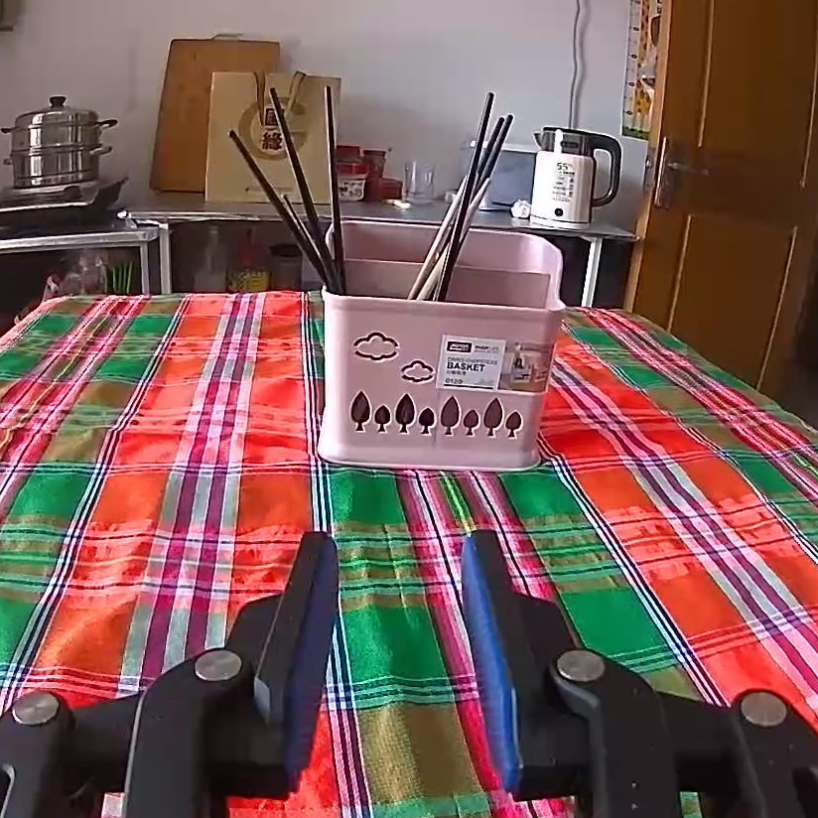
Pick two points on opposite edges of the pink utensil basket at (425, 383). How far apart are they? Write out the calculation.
Actual span ≈ 13.8 cm
Opposite edges: (325, 342), (552, 355)
Apparent span = sqrt((552 - 325)^2 + (355 - 342)^2) = 227 px
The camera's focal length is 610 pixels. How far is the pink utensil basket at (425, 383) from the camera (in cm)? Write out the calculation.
Distance from the camera = focal length * actual span / apparent span = 610 * 13.8 / 227 = 37.1 cm
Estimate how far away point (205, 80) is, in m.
1.435
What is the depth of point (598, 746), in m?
0.062
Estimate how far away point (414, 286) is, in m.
0.387
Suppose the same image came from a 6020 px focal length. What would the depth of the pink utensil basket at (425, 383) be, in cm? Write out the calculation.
Distance from the camera = focal length * actual span / apparent span = 6020 * 13.8 / 227 = 366.0 cm
